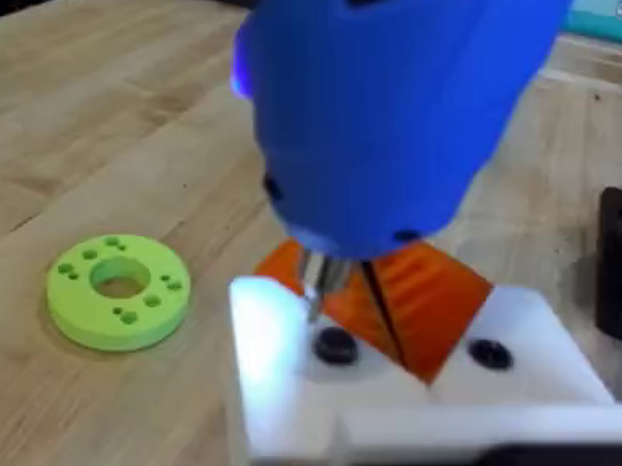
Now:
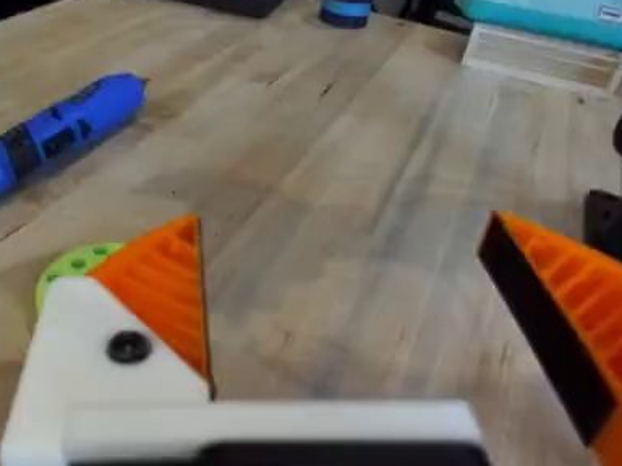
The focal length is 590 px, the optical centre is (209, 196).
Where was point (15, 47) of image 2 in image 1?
[27, 39]
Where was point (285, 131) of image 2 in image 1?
hidden
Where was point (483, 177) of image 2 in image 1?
[497, 173]
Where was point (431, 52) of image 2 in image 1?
hidden
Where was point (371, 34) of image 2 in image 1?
hidden
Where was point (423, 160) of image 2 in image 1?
hidden
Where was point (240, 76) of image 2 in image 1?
hidden
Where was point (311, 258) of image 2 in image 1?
hidden
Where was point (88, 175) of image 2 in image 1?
[99, 167]
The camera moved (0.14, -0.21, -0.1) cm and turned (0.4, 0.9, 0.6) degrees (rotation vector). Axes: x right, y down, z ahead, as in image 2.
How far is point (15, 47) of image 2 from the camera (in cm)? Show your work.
In image 1: (27, 39)
Lens distortion: small
Corrected for the turn = (27, 39) rotated by (-0.4, -0.9, -0.6) degrees = (16, 45)
Parallax in y = 45 − 47 = -2 px, too small to triangulate
Estimated depth ≈ 69.8 cm
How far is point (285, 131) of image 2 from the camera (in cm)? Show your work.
In image 1: hidden, so can't triangulate
Estimated depth ≈ 59.3 cm
